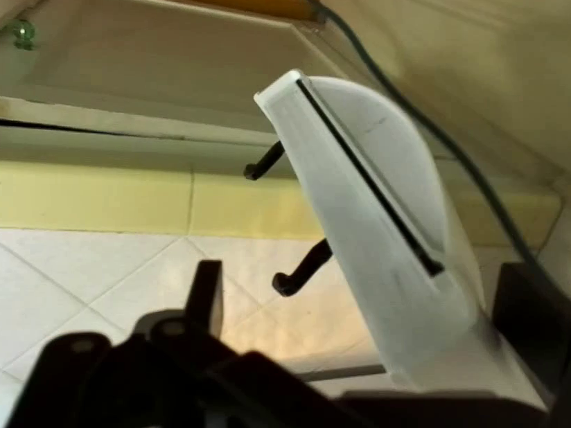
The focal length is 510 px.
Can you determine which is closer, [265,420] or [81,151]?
[265,420]

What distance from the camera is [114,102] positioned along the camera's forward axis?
450 mm

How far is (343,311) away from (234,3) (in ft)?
3.033

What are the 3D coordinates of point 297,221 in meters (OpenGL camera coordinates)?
(0.010, -0.007, -0.425)

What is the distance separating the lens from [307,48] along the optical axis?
2.956ft

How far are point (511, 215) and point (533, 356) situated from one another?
34.2 centimetres

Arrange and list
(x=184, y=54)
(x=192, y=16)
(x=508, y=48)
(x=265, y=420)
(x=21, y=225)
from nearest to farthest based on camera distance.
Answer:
(x=265, y=420)
(x=21, y=225)
(x=508, y=48)
(x=184, y=54)
(x=192, y=16)

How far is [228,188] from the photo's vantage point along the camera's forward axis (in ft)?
1.296

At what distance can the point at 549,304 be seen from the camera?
13.4 cm

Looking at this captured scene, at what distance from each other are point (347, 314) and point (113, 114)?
28.3 centimetres

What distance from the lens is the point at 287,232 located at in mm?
429

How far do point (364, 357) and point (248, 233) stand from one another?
0.207 metres

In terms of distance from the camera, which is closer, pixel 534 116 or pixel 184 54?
pixel 534 116

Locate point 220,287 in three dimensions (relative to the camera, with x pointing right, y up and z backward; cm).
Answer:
(-1.9, -2.1, -14.4)

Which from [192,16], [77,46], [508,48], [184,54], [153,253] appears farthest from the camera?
[192,16]

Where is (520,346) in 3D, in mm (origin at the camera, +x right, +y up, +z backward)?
(66, -38, -146)

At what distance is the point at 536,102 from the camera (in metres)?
0.499

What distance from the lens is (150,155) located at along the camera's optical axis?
395 mm

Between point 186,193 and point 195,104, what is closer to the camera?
point 186,193

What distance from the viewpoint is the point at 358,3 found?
0.957 m

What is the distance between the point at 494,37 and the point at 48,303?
52.3 cm

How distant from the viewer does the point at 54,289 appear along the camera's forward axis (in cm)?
41.1

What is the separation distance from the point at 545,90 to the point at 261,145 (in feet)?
0.890
